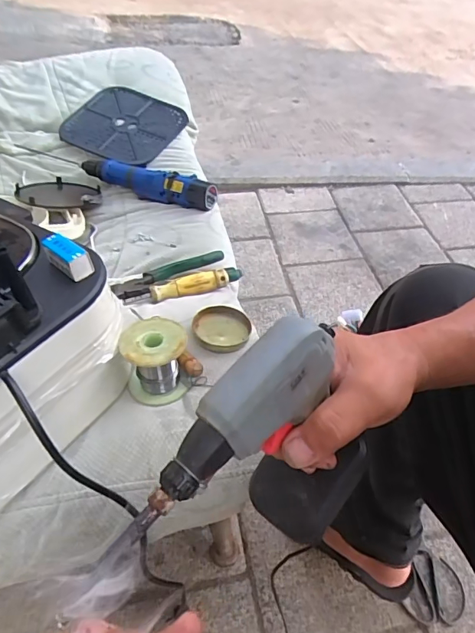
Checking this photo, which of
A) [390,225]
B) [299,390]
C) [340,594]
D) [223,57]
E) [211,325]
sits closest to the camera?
[299,390]

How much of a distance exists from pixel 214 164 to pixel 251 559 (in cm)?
117.0

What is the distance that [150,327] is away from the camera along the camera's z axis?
0.46m

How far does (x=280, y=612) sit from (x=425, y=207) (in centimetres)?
126.4

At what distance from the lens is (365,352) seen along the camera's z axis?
0.30 m

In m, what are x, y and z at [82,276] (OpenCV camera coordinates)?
(-0.135, -0.035, 0.393)

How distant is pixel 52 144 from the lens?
87.9 cm

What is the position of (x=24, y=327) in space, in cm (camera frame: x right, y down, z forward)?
(-16.1, 0.8, 34.2)

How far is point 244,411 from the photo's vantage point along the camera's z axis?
0.740 ft

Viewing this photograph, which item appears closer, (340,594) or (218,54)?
(340,594)

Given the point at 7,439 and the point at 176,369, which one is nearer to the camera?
the point at 7,439

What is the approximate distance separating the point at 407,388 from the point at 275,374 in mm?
117

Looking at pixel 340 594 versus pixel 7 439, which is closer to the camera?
pixel 7 439

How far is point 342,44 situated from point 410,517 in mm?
2574

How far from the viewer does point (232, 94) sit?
75.99 inches

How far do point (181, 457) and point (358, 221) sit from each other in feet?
4.29

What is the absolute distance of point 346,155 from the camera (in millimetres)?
1644

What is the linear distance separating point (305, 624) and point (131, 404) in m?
0.51

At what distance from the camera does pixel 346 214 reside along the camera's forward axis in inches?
56.09

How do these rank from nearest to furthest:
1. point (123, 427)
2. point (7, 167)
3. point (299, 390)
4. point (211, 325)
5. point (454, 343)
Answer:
point (299, 390), point (454, 343), point (123, 427), point (211, 325), point (7, 167)

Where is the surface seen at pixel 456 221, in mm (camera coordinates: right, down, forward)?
(692, -301, 1427)

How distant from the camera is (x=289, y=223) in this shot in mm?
1388

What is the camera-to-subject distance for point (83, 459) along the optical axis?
428mm
